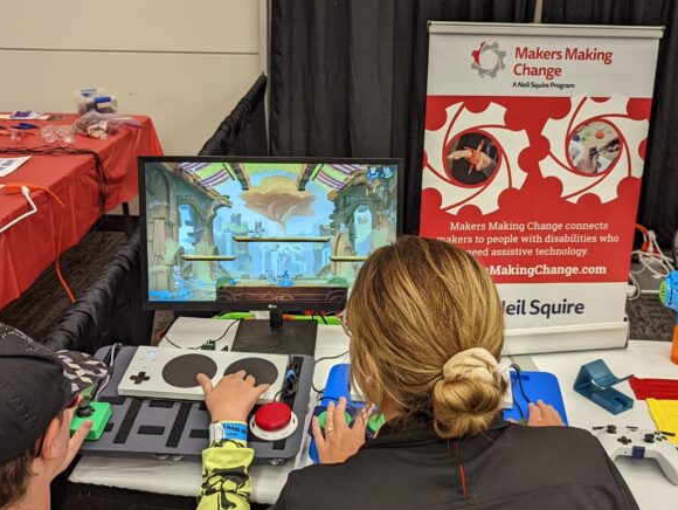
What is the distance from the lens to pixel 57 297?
3573mm

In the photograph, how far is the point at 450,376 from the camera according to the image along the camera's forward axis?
0.95 m

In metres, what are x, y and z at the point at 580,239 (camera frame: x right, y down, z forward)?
(0.61, -0.04, 1.95)

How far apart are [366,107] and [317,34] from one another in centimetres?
43

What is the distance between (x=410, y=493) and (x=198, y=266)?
0.96 metres

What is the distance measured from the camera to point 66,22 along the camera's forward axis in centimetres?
421

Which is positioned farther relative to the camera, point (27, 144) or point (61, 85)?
point (61, 85)

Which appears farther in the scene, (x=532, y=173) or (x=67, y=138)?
(x=67, y=138)

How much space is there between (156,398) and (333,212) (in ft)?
1.78

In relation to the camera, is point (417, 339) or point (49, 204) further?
point (49, 204)

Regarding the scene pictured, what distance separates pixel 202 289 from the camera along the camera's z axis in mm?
1781

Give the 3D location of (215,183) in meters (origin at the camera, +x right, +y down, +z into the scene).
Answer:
(-0.27, -0.16, 1.73)

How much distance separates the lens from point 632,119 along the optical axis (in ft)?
6.27

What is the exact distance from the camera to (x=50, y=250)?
3.02 m

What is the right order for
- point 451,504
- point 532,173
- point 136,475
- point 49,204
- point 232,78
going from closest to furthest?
point 451,504 → point 136,475 → point 532,173 → point 49,204 → point 232,78

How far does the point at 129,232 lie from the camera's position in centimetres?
406

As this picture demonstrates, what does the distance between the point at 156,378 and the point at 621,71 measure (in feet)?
4.28

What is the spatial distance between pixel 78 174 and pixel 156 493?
205cm

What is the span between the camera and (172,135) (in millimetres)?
4372

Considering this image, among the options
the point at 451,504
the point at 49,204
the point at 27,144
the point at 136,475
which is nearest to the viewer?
the point at 451,504

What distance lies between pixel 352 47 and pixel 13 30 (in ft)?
6.08

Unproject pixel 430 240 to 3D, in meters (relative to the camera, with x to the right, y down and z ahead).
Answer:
(0.13, -0.02, 1.09)

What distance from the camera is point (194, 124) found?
4.34m
